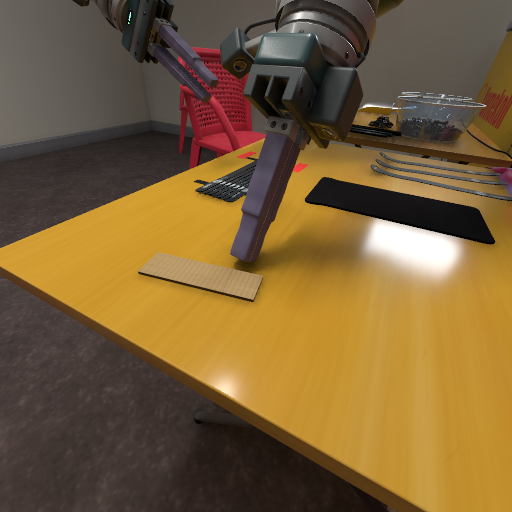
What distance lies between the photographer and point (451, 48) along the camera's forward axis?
1.597m

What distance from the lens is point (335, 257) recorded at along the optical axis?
239 mm

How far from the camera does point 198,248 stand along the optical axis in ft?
0.786

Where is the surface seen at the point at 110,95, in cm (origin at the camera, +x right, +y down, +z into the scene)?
(-134.6, -148.5, 242.0)

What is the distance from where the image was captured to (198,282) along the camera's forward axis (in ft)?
0.651

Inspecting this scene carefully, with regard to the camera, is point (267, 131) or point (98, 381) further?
point (98, 381)

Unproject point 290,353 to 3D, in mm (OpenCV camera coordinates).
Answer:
(21, 58, 157)

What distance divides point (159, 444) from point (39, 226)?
1167mm

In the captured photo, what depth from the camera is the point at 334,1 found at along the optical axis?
0.154 metres

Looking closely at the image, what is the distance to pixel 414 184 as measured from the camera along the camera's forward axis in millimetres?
408

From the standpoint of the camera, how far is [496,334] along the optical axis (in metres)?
0.177

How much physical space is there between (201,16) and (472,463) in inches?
115.29

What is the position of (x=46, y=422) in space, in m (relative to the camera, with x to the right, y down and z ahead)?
(-0.461, 0.366, 0.575)

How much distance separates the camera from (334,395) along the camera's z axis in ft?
0.453

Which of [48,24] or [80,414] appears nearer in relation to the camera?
[80,414]

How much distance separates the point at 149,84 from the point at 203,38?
79.8 centimetres

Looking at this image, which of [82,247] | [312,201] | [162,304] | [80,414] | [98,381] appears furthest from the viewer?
[98,381]

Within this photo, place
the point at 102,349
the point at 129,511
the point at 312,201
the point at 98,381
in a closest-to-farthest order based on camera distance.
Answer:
the point at 312,201, the point at 129,511, the point at 98,381, the point at 102,349

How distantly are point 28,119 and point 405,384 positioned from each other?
274.9 cm

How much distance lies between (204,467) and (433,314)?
560 millimetres

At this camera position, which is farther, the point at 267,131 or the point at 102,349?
the point at 102,349

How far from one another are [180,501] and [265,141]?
0.629 meters

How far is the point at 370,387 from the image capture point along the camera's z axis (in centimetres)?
14.3
